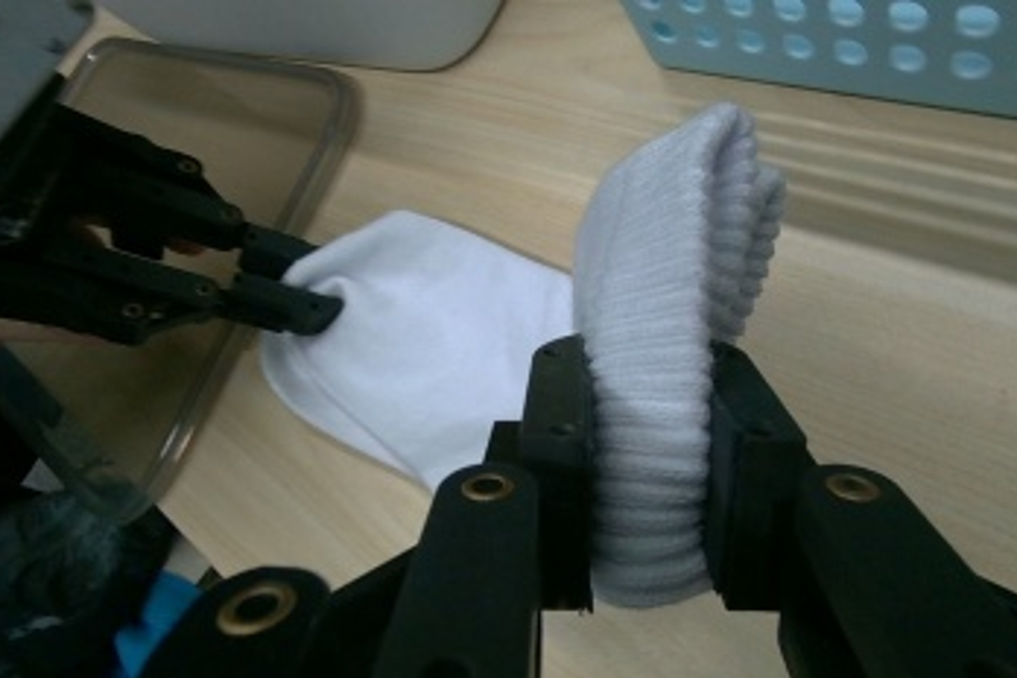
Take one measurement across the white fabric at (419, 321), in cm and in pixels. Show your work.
Real size ≈ 8.9 cm
Opposite edges: (356, 444), (466, 231)
Apparent size = √((466 − 356)² + (444 − 231)²) = 240 px
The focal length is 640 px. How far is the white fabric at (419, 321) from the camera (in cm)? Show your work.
Depth = focal length × real size ÷ apparent size = 640 × 8.9 ÷ 240 = 23.7 cm
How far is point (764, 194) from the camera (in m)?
0.100
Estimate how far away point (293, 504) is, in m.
0.244
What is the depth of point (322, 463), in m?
0.244
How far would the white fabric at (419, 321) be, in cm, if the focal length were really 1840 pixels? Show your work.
Depth = focal length × real size ÷ apparent size = 1840 × 8.9 ÷ 240 = 68.2 cm
